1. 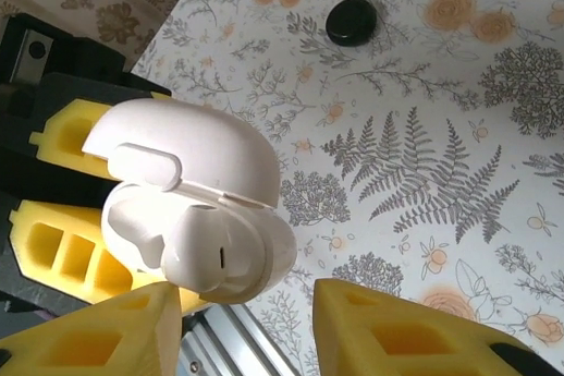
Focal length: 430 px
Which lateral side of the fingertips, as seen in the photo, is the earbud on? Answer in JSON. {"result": "left"}
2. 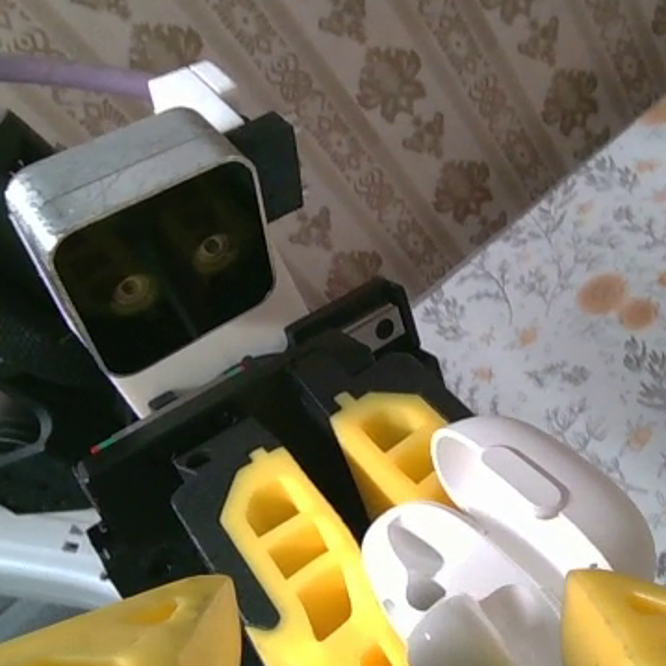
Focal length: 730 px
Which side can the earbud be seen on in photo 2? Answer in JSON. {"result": "right"}
